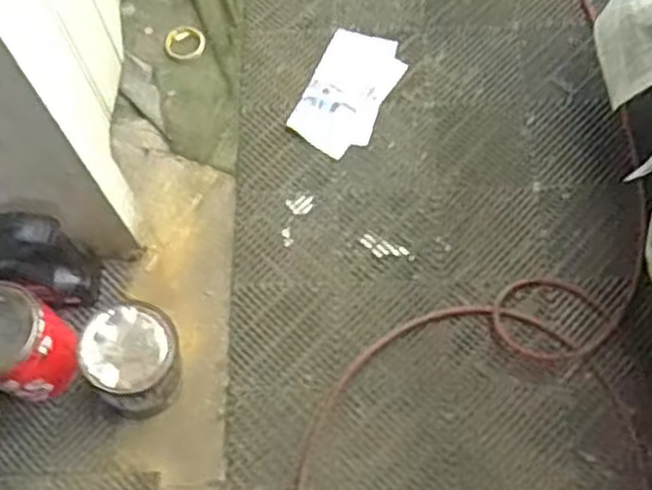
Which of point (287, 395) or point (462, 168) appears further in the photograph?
point (462, 168)

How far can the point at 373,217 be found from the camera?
1.557 metres

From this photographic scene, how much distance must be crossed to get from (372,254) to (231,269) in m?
0.278

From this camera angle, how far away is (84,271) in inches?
55.72

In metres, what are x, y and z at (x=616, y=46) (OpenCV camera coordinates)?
(0.520, -0.355, 1.415)

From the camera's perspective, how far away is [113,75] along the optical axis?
61.93 inches

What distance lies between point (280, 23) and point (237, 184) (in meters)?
0.404

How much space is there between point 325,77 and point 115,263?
59.0 cm

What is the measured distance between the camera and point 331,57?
5.573ft

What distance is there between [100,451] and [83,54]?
73.5 centimetres

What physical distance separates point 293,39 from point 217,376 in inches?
29.86

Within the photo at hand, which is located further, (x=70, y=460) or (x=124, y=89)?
(x=124, y=89)

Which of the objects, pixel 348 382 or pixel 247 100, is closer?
pixel 348 382

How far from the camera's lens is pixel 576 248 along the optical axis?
1512 millimetres

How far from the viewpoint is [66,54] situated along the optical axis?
1.422 meters

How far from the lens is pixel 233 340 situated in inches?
58.44

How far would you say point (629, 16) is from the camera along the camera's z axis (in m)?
1.347

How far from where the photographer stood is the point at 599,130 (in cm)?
161.1

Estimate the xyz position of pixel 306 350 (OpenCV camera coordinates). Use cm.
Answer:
(-3.6, 19.7, 146.0)

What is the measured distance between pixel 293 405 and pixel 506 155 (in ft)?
2.152

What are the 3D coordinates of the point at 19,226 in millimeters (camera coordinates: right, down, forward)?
(-511, -30, 1288)
